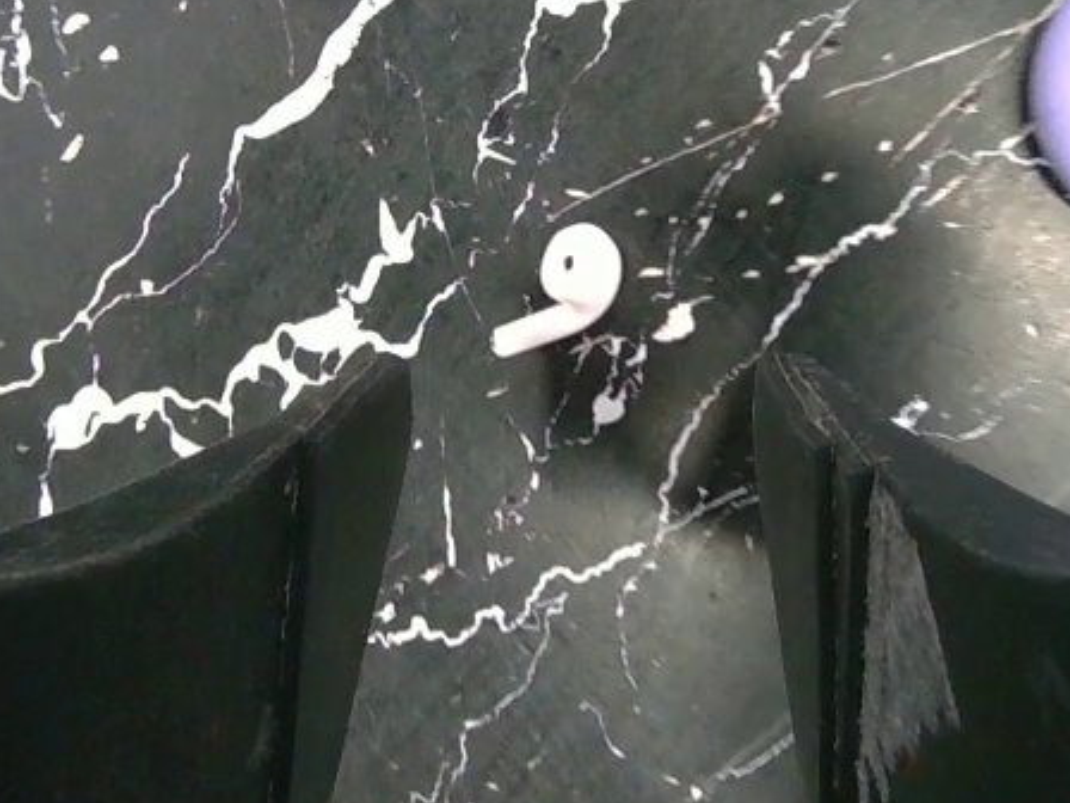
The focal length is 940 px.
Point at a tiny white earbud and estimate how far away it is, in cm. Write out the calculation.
Pixel: (579, 266)
Endpoints: (534, 347), (606, 231)
Apparent size = sqrt((606 - 534)^2 + (347 - 231)^2) = 137 px
Physical size ≈ 2.8 cm
Distance from the camera = focal length * physical size / apparent size = 940 * 2.8 / 137 = 19.2 cm
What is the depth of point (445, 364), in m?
0.196
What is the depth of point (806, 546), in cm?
11.2
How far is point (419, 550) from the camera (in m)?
0.201
